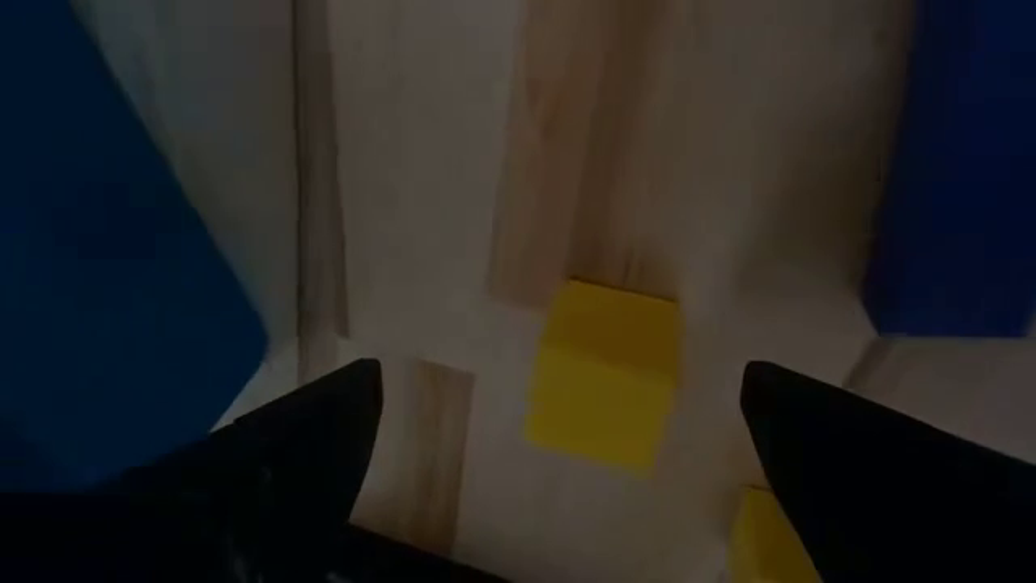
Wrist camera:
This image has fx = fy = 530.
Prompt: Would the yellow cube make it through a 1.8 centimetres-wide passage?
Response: no

